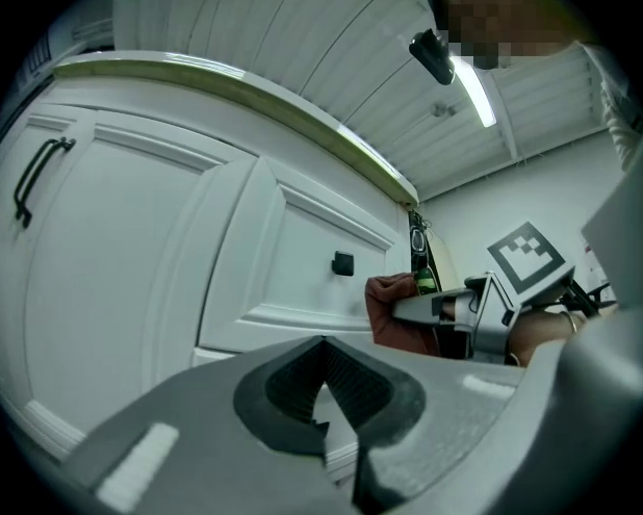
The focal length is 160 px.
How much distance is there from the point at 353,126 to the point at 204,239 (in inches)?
100.10

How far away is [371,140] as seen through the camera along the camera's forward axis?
6.382 ft

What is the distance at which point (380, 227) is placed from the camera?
0.883ft

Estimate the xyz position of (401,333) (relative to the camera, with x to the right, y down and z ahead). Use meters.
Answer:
(0.096, 0.092, 0.167)

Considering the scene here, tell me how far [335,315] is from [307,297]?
47mm

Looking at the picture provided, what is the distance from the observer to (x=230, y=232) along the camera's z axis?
14.2 centimetres

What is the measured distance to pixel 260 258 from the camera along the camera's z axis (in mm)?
156

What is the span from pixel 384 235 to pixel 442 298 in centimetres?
16.4

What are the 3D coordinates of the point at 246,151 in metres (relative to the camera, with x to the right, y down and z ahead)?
(-0.098, -0.138, 0.169)

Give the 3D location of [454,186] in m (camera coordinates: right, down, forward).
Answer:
(2.189, -1.171, 2.004)

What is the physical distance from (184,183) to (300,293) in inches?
7.09

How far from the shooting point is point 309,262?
0.627 ft

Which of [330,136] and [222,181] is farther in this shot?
[330,136]

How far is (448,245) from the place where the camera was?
205.5 centimetres

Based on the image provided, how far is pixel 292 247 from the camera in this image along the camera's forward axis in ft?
0.597

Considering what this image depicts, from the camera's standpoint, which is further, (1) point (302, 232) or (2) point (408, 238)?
(2) point (408, 238)

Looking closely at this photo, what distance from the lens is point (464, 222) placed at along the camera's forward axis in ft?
6.238

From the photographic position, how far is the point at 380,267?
0.260 m

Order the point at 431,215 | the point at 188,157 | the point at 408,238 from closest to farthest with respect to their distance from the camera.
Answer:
the point at 188,157 → the point at 408,238 → the point at 431,215

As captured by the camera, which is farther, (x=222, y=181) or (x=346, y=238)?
(x=346, y=238)

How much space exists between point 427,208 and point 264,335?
321.8cm

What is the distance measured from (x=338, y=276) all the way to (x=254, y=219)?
0.129 metres

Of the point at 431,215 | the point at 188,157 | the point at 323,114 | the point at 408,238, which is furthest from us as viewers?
the point at 431,215
